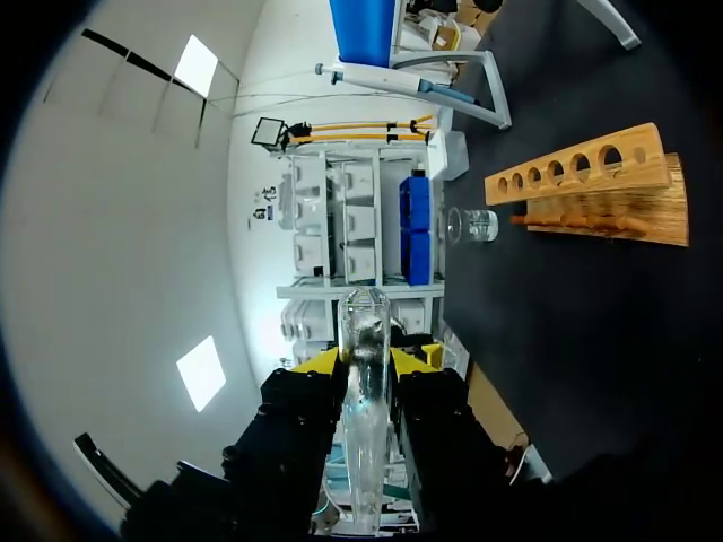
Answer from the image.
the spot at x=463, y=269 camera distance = 57.7 centimeters
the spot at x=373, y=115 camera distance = 214.1 centimeters
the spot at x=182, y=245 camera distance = 166.5 centimeters
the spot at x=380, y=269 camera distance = 186.9 centimeters
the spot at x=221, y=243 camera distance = 230.1 centimeters
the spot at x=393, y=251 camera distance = 240.3 centimeters
